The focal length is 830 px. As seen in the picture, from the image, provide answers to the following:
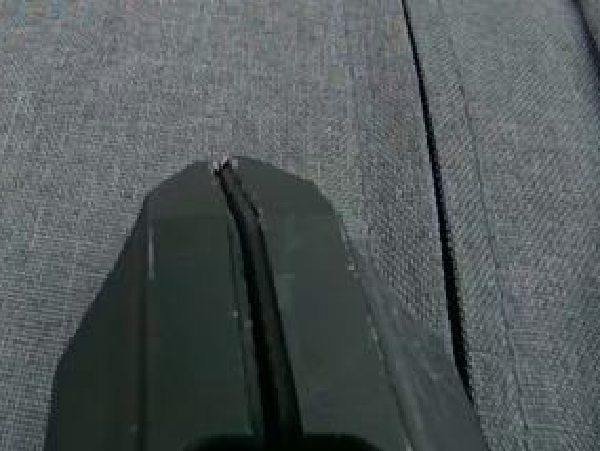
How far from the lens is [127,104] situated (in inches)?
4.90

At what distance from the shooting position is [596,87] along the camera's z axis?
0.478 feet

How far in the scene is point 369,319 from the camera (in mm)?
67

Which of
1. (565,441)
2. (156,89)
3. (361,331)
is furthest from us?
(156,89)

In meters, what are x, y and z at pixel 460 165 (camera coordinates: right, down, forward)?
(0.022, -0.009, 0.123)

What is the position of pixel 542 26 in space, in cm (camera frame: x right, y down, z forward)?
(4.5, -3.8, 16.3)

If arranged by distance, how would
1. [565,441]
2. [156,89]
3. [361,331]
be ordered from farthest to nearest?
[156,89]
[565,441]
[361,331]

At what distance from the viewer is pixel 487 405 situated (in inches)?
3.79

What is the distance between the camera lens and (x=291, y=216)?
0.256 ft

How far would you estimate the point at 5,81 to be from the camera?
0.124m

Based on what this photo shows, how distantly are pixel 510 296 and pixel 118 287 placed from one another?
53 mm

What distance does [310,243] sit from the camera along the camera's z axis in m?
0.074

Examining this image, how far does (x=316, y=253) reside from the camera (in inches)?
2.86

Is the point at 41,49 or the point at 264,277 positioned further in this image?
the point at 41,49

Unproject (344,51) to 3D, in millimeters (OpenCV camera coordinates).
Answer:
(7, -30, 145)

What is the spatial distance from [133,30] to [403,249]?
0.064m

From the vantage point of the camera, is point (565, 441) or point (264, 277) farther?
point (565, 441)

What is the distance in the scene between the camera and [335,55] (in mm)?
144

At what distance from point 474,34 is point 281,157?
2.18 inches

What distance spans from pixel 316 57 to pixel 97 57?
3.7 cm

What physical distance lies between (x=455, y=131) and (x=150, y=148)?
0.046 m

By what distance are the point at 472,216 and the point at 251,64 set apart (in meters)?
0.046
